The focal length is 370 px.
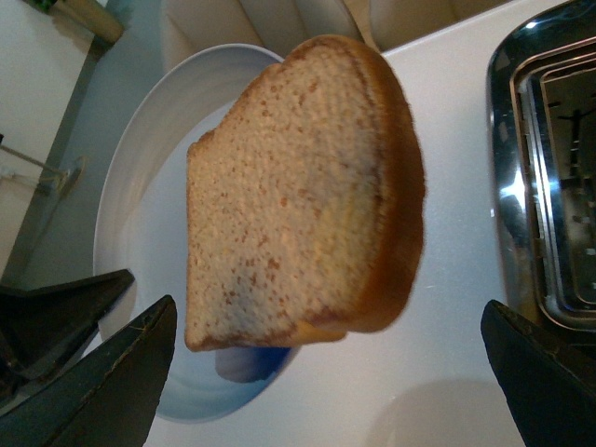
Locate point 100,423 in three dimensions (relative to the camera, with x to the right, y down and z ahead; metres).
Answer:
(-0.037, 0.036, 0.068)

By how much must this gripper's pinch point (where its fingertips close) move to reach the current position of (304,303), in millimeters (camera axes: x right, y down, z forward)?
(-6, 0, 13)

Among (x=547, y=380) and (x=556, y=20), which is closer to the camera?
(x=547, y=380)

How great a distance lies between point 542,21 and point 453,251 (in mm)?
232

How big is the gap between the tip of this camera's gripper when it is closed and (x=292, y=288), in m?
0.022

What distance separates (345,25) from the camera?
0.653 meters

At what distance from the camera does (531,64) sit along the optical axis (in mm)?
231

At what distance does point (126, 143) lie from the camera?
25.8 cm

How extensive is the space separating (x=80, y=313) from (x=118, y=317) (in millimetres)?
23

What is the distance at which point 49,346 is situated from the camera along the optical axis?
0.209 meters

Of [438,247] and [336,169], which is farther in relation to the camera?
[438,247]

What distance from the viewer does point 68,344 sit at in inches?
8.59

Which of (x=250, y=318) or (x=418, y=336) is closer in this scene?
(x=250, y=318)

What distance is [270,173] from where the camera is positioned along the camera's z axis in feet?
0.464

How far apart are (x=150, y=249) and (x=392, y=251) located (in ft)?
0.674

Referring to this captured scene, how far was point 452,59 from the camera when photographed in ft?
1.637

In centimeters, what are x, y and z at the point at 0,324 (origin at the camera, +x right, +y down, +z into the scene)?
(-16.4, 5.3, 20.2)

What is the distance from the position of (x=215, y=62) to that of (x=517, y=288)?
0.209m

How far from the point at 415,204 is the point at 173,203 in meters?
0.192

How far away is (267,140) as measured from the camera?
0.147 m

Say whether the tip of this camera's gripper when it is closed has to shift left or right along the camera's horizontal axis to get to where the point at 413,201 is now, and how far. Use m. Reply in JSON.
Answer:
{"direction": "right", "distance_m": 0.022}

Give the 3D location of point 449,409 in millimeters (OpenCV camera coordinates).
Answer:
(146, 176, 356)

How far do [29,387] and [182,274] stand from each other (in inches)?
4.22

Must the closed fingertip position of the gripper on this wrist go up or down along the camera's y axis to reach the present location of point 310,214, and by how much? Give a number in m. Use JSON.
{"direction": "up", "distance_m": 0.027}

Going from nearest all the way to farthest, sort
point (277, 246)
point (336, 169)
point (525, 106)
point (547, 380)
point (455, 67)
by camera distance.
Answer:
point (547, 380)
point (336, 169)
point (277, 246)
point (525, 106)
point (455, 67)

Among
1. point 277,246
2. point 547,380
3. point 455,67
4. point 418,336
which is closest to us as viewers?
point 547,380

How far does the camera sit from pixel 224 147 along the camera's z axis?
0.180 m
